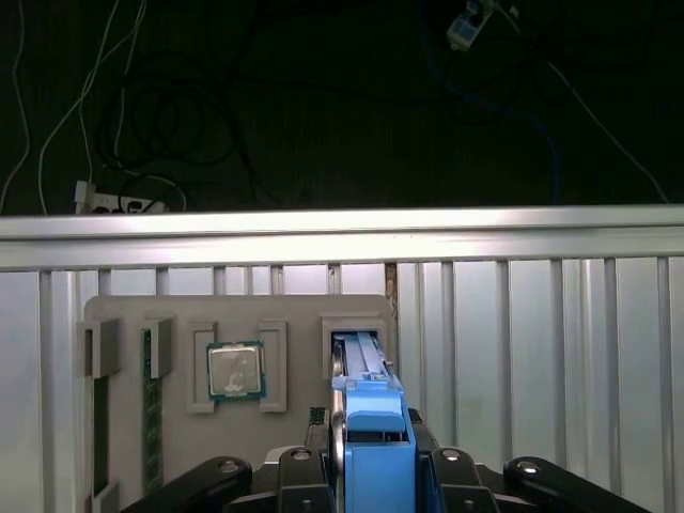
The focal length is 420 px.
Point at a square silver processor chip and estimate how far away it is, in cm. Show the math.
Pixel: (236, 374)
Edge pixels: (234, 343), (237, 396)
Size in the image = sqrt((237 - 234)^2 + (396 - 343)^2) = 53 px
Real size: about 3.5 cm
Depth = focal length * real size / size in the image = 420 * 3.5 / 53 = 27.7 cm
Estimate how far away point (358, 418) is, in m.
0.13
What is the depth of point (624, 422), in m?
0.30
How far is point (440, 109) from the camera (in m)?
1.15
